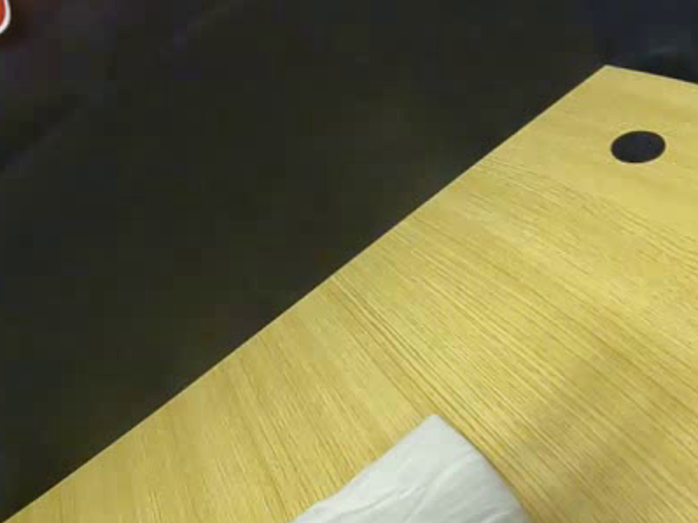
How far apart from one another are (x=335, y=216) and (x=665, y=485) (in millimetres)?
356

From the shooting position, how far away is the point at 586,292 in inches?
15.45

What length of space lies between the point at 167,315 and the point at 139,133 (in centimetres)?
18.7

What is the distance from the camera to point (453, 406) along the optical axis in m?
0.378

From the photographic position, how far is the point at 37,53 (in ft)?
0.991

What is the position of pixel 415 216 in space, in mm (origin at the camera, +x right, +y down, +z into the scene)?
(67, -51, 551)

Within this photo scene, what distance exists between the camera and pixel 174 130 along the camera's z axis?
380mm

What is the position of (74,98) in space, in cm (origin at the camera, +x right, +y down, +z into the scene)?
(-17.8, -13.2, 33.2)

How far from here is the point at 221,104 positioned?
38.6cm

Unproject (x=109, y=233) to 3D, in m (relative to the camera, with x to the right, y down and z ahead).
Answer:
(-0.180, -0.028, 0.398)

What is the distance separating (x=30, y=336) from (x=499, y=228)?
0.420 m

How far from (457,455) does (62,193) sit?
339mm

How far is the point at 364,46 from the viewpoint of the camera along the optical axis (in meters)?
0.413

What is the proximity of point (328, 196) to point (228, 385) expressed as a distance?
21.8cm

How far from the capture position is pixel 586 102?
555mm

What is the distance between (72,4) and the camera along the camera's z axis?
0.296 m

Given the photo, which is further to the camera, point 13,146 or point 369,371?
point 369,371

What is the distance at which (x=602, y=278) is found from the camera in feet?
1.295

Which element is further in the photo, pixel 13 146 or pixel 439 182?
pixel 439 182

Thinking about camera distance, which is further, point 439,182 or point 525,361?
point 439,182

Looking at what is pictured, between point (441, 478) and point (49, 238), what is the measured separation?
1.105 ft
